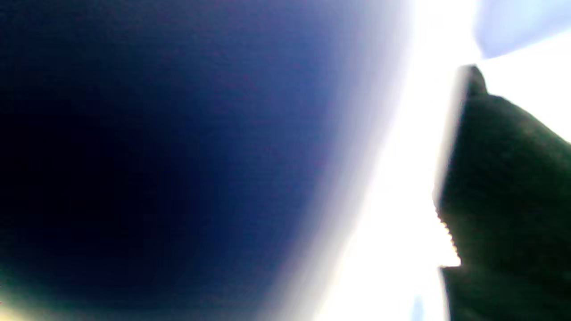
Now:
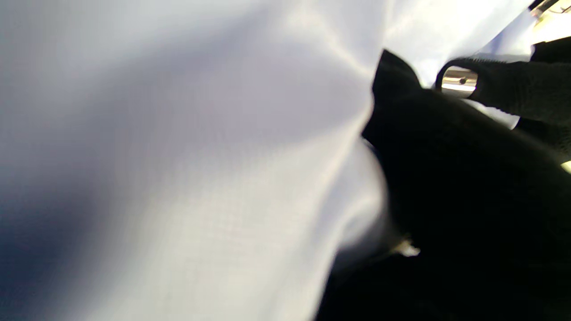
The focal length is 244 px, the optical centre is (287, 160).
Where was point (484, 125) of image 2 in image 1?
moved
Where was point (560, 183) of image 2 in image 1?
moved
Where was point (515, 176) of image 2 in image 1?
moved
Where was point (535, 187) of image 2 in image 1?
moved
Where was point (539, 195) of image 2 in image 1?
moved
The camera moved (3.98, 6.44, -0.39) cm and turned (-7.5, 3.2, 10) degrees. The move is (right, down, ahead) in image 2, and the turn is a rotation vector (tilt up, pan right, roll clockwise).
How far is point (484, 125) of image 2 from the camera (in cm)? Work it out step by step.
Match in image 1: it moved, so can't triangulate
Depth: about 6.0 cm
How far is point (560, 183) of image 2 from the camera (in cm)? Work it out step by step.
Match in image 1: it moved, so can't triangulate
Depth: about 4.8 cm
